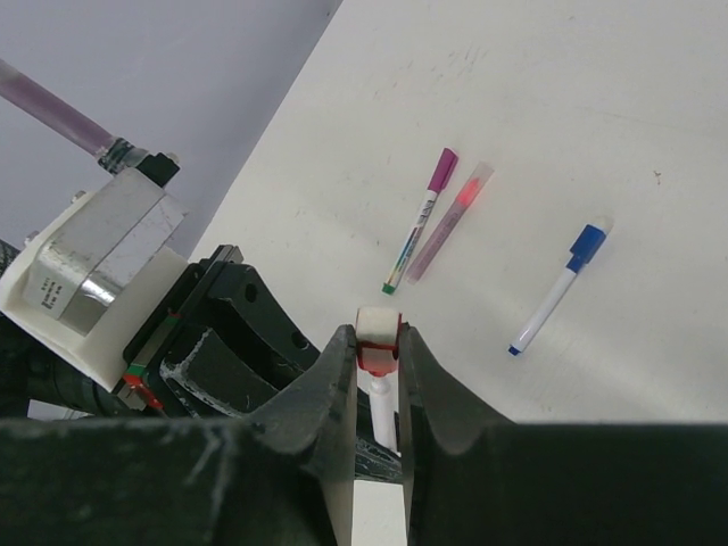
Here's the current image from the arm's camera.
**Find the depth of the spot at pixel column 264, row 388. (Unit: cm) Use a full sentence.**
In this image, the depth of the spot at pixel column 264, row 388 is roughly 20.0 cm.

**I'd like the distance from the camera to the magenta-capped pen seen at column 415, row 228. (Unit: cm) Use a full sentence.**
Seen from the camera, the magenta-capped pen seen at column 415, row 228 lies at a depth of 43.0 cm.

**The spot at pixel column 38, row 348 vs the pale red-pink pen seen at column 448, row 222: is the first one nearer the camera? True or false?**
true

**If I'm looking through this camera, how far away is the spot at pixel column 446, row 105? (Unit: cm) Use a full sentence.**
The camera is separated from the spot at pixel column 446, row 105 by 46.9 cm.

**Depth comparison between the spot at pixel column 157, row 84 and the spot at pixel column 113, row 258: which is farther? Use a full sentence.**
Between the spot at pixel column 113, row 258 and the spot at pixel column 157, row 84, the one that lies farther from the camera is the spot at pixel column 157, row 84.

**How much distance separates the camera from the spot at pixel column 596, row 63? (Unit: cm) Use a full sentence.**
The distance from the camera to the spot at pixel column 596, row 63 is 38.2 cm.

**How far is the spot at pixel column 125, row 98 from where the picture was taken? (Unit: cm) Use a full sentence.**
In this image, the depth of the spot at pixel column 125, row 98 is roughly 63.5 cm.

